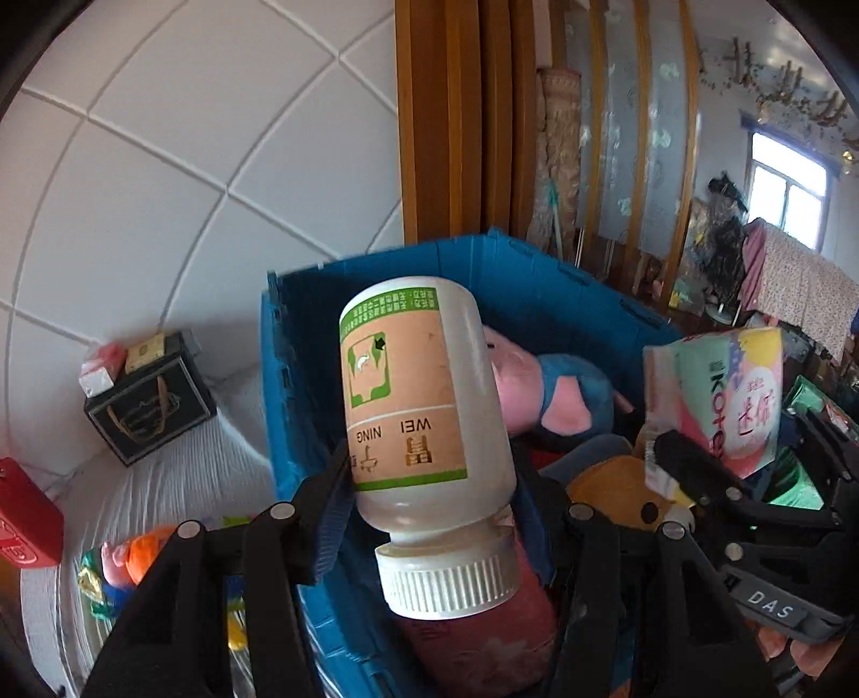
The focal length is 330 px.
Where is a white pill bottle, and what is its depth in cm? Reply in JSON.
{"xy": [434, 475], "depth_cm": 9.3}
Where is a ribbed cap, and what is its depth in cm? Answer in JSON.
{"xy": [470, 575], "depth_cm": 8.3}
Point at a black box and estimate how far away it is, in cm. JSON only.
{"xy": [162, 398], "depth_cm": 49.1}
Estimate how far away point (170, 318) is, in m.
0.556
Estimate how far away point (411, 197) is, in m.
0.729
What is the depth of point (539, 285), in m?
0.479
